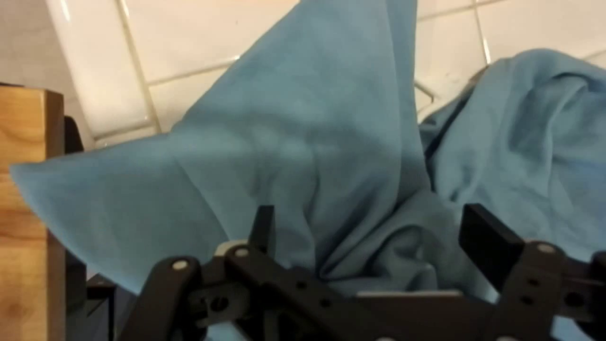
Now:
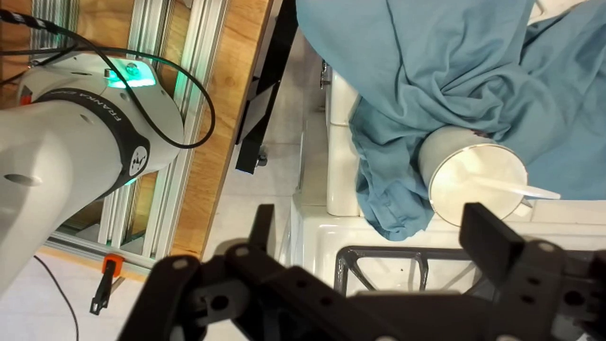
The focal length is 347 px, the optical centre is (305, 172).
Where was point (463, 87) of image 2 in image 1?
[353, 260]
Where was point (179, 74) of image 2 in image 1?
out of view
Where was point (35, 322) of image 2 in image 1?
out of view
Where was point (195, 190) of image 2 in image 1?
out of view
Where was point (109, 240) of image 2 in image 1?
out of view
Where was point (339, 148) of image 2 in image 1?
out of view
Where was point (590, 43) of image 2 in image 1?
[522, 122]
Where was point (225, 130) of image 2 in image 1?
out of view
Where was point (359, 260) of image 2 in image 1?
out of view
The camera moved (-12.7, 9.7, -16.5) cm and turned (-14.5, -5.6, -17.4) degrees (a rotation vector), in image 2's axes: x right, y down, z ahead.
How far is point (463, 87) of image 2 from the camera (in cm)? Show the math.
Match in image 1: (353, 260)
Lens distortion: small
With the camera's turn undone = (353, 260) rotated by (14.5, 5.6, 17.4) degrees = (370, 187)
Shift in y = 187 - 87 = 100 px
Pixels from centre = 187 - 172 = 15 px
Depth = (focal length * move down - pixels from centre * move ahead) / shift = (347 * 9.7 - 15 * (-16.5)) / 100 = (3365.9 - (-247.5)) / 100 = 3613.4 / 100 = 36.1 cm
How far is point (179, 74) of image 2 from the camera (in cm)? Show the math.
Match in image 1: out of view, so can't triangulate
Depth by eye ~ 48.7 cm
